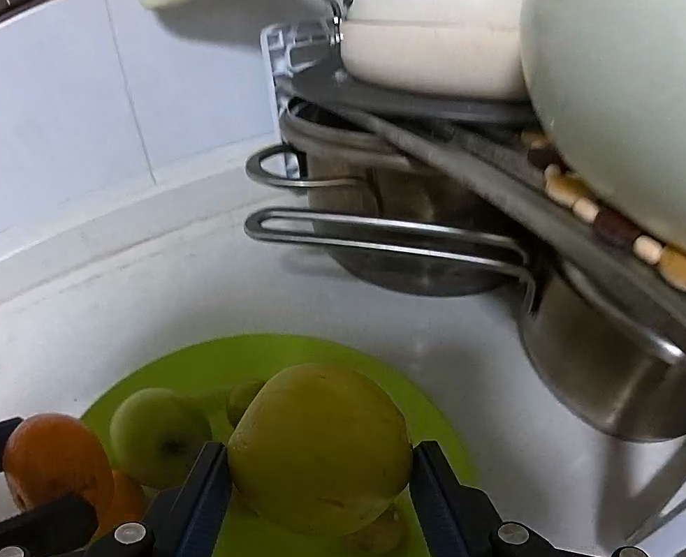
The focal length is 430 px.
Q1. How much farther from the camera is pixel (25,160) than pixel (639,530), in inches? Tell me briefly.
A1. Around 5.7 inches deeper.

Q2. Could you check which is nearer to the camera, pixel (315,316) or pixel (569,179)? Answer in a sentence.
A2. Pretty sure it's pixel (569,179).

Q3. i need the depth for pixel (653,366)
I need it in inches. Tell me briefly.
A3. 6.3 inches or so.

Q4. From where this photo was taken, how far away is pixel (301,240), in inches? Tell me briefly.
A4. About 9.2 inches.

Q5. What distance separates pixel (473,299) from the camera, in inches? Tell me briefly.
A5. 11.6 inches from the camera.

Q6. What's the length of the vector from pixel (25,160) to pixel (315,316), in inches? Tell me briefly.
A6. approx 11.5 inches

